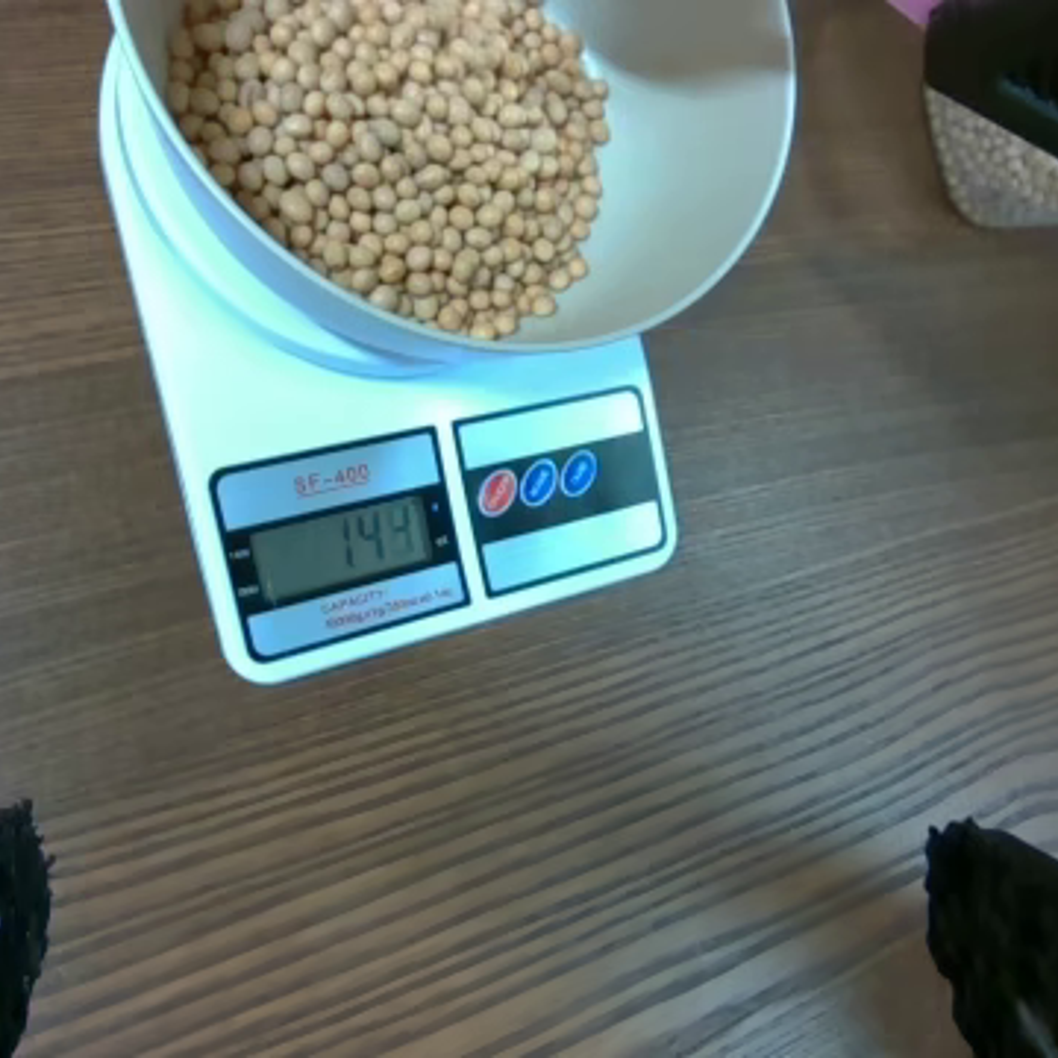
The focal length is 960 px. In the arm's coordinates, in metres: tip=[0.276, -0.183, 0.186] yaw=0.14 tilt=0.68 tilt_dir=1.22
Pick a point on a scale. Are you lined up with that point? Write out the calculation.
Scale: at (421, 495)
Where the gripper would land if lowered straight down: (261, 727)
Gap right in the picture ~ 0.041 m
Gap up in the picture ~ 0.069 m
Picture right, in the arm's axes = (cos(yaw), sin(yaw)) = (cos(0.14), sin(0.14)) = (0.990, 0.140)
Picture up, in the arm's axes = (-sin(yaw), cos(yaw)) = (-0.140, 0.990)
Move = gap right * picture right + gap up * picture up = 0.041 * (0.990, 0.140) + 0.069 * (-0.140, 0.990) = (0.031, 0.074) m
New position = tip + move = (0.276, -0.183) + (0.031, 0.074) = (0.307, -0.109) m
Length of the move = sqrt(0.031**2 + 0.074**2) = 0.080 m
Lined up (within 0.02 m)? 0.080 >= 0.02, so no
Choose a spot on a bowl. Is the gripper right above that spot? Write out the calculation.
Bowl: at (695, 57)
Where the gripper would land if lowered straight down: (261, 727)
Gap right in the picture ~ 0.102 m
Gap up in the picture ~ 0.191 m
Picture right, in the arm's axes = (cos(yaw), sin(yaw)) = (cos(0.14), sin(0.14)) = (0.990, 0.140)
Picture up, in the arm's axes = (-sin(yaw), cos(yaw)) = (-0.140, 0.990)
Move = gap right * picture right + gap up * picture up = 0.102 * (0.990, 0.140) + 0.191 * (-0.140, 0.990) = (0.074, 0.203) m
New position = tip + move = (0.276, -0.183) + (0.074, 0.203) = (0.350, 0.020) m
Length of the move = sqrt(0.074**2 + 0.203**2) = 0.216 m
Lined up (within 0.02 m)? 0.216 >= 0.02, so no
